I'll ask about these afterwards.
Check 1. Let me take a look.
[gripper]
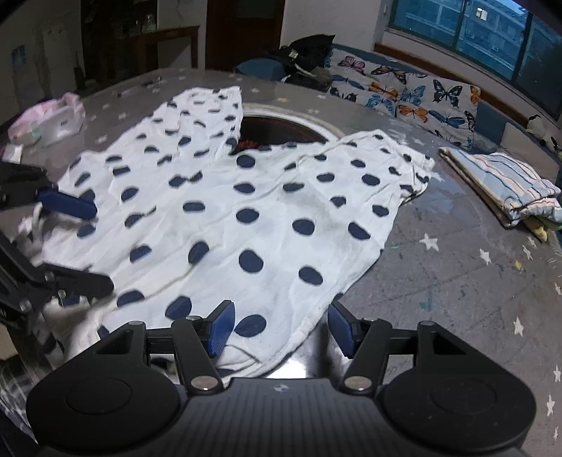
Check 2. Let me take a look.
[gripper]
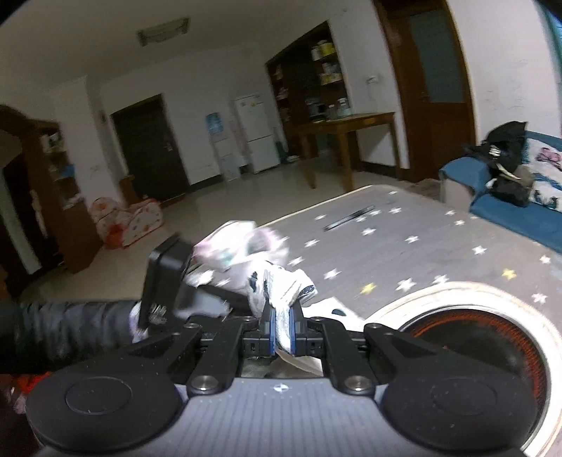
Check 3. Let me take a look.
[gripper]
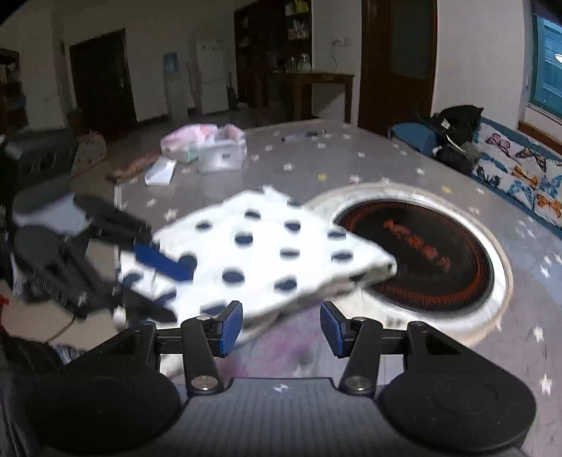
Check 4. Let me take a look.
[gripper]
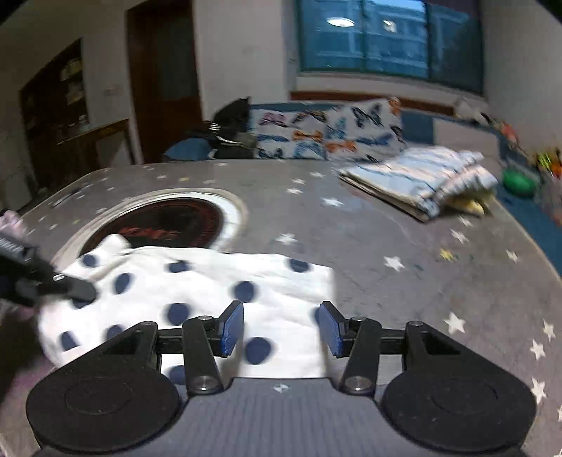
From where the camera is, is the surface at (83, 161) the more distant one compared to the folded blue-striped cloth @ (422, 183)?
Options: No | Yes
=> Yes
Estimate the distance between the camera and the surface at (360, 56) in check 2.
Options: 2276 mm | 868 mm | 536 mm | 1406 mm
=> 2276 mm
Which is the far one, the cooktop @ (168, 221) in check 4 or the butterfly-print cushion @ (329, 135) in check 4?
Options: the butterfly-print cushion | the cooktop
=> the butterfly-print cushion
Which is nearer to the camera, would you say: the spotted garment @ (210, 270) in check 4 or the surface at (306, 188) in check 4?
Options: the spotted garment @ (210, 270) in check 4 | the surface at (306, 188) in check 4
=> the spotted garment @ (210, 270) in check 4
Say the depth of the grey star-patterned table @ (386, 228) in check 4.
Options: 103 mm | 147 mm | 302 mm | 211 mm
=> 302 mm
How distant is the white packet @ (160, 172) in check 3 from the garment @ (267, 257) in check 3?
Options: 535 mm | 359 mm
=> 359 mm
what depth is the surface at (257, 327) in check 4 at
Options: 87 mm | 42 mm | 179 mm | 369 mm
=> 179 mm
